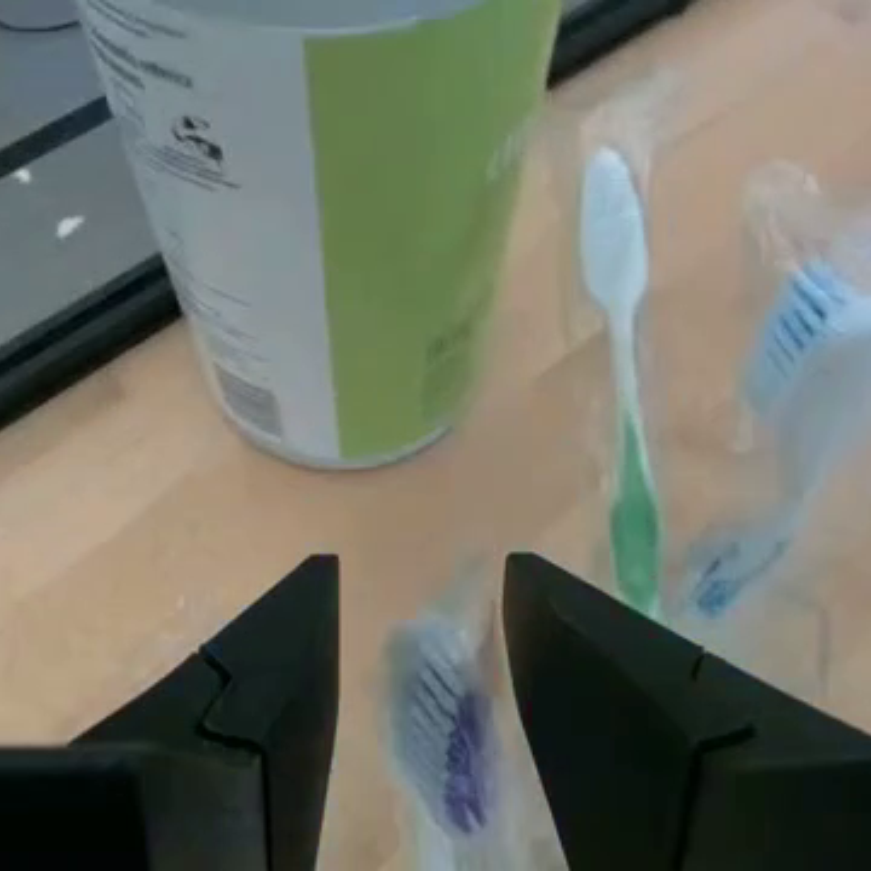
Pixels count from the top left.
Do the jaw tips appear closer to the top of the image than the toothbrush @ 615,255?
No.
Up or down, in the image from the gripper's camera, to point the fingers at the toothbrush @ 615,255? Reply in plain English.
To point straight at the toothbrush @ 615,255, the robot's hand shifts in its camera picture up.
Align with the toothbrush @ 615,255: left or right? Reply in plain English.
With the gripper as reference, the toothbrush @ 615,255 sits to the right.
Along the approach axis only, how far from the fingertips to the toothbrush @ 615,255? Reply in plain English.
Looking down the gripper's axis, the fingertips are behind the toothbrush @ 615,255 by 68 millimeters.
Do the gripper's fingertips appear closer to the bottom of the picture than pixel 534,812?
No.
